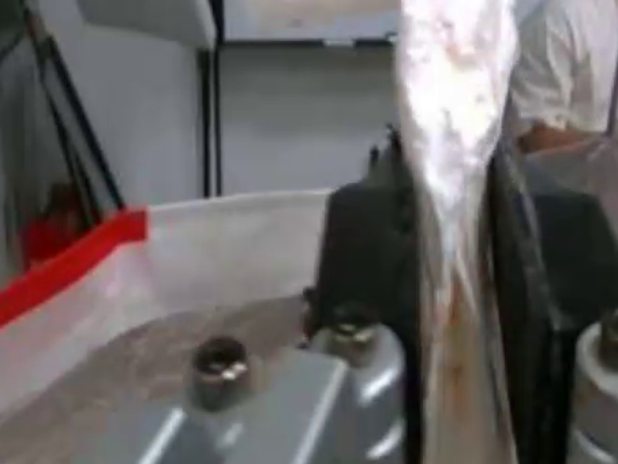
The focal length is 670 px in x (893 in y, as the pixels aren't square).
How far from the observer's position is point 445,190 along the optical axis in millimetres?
109

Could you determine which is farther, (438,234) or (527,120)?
(527,120)

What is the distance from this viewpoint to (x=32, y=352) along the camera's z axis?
7.36 inches

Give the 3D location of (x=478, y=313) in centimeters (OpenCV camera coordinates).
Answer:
(2.9, 1.0, 11.1)

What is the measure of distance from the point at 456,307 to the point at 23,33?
8.320ft

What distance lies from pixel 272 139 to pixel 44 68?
85.6 centimetres

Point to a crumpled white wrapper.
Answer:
[437,6]

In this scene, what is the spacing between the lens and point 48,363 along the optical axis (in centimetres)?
19.0

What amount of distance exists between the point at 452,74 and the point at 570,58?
1684 mm

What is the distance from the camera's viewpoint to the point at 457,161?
111mm

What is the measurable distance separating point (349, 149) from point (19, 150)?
4.094ft

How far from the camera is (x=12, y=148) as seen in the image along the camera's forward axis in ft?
7.345

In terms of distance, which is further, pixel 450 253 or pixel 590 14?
pixel 590 14

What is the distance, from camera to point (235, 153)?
276.0 cm

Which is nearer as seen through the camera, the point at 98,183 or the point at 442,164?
the point at 442,164

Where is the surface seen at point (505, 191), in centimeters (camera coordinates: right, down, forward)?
(3.3, -0.5, 10.8)

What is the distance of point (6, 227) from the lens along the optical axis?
7.033 feet

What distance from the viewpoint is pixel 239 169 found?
280.2 centimetres
